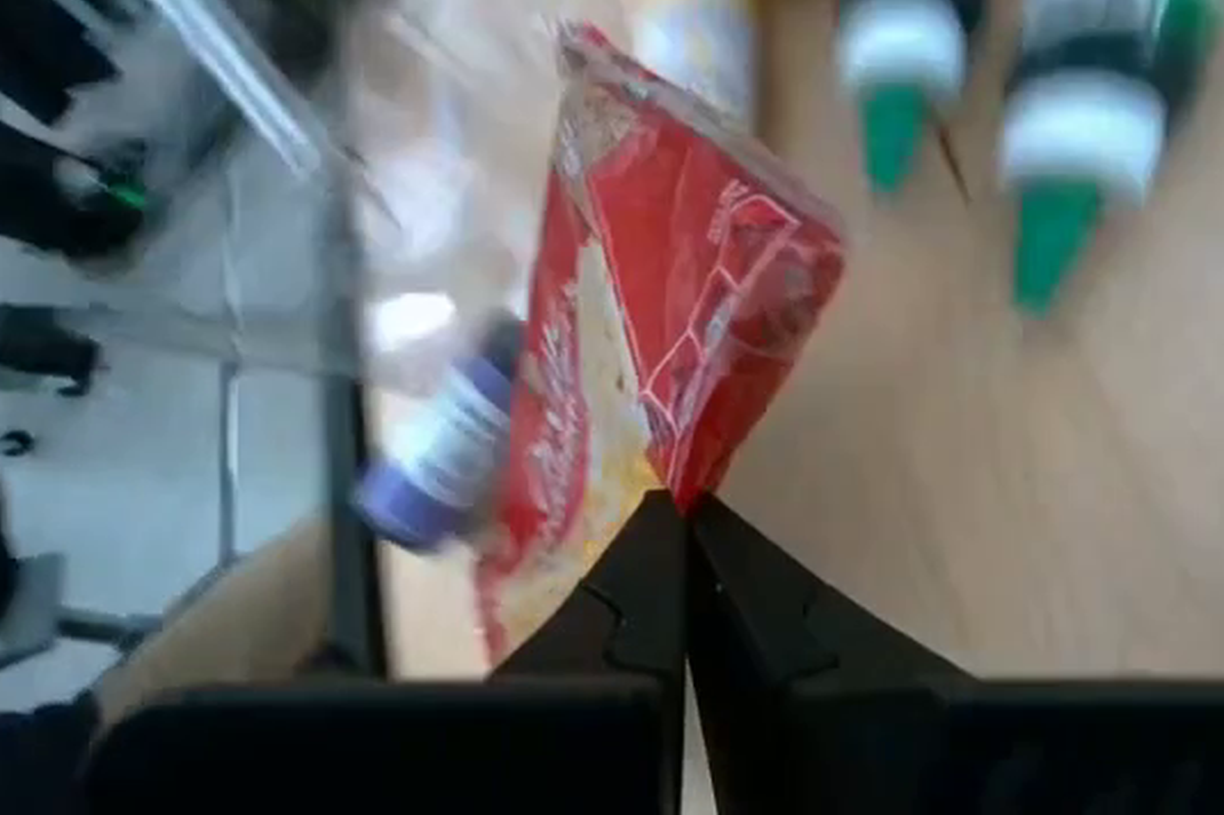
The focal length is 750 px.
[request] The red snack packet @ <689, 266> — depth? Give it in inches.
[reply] 4.0 in
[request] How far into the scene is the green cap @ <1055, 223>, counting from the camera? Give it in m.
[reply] 0.147 m
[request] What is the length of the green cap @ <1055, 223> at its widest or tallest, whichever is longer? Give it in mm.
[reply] 23 mm
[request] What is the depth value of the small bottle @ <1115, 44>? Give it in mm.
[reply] 140 mm
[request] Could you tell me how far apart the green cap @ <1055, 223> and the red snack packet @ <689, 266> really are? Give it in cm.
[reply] 9.2 cm
